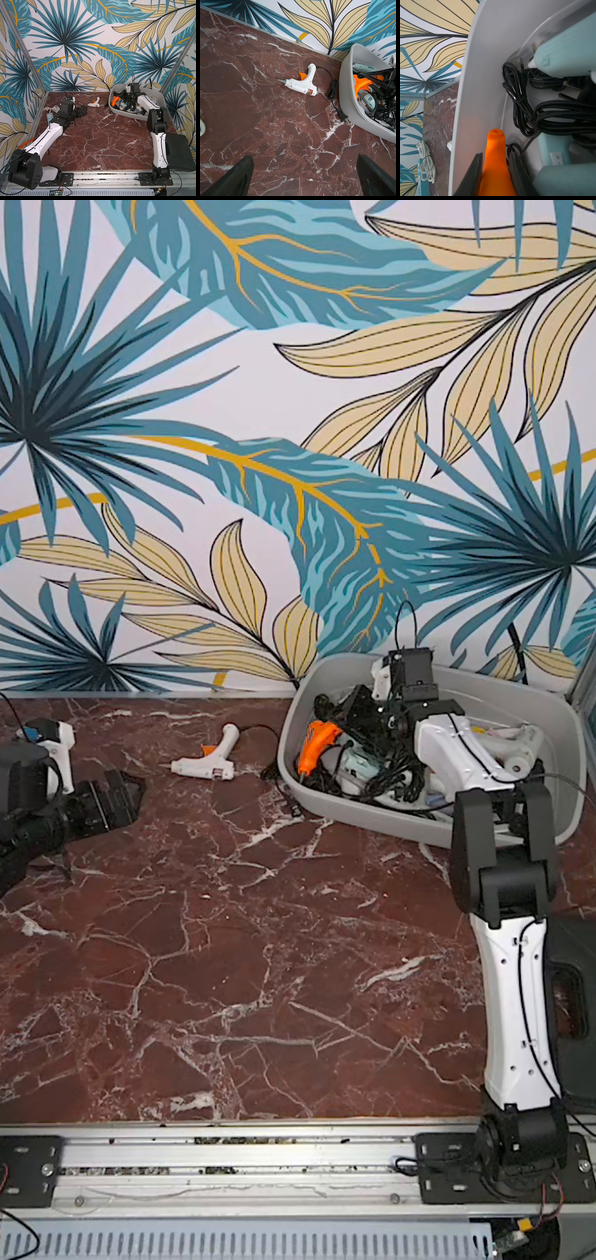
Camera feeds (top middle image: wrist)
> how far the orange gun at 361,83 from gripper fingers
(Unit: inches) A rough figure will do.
About 14 inches
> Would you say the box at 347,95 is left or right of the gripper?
Right
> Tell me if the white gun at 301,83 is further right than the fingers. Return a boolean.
False
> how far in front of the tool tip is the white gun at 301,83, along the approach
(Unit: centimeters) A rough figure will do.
About 25 centimeters
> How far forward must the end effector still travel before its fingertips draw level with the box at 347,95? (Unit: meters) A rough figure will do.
About 0.25 meters
